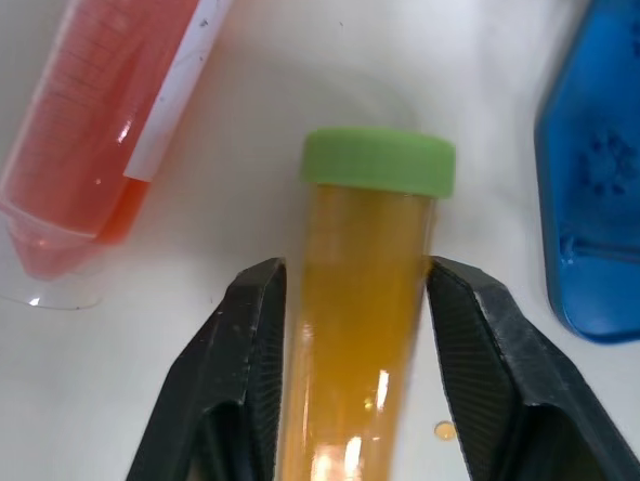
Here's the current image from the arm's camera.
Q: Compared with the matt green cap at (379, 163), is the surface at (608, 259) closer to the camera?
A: No
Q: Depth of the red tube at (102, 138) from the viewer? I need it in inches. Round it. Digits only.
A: 3
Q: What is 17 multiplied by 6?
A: 102
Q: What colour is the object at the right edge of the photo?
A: Blue
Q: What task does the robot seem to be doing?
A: Picking up or placing a tube
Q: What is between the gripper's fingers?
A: A yellow-orange tube with a green cap
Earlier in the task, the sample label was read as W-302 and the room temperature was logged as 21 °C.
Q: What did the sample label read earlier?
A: The sample label read W-302.
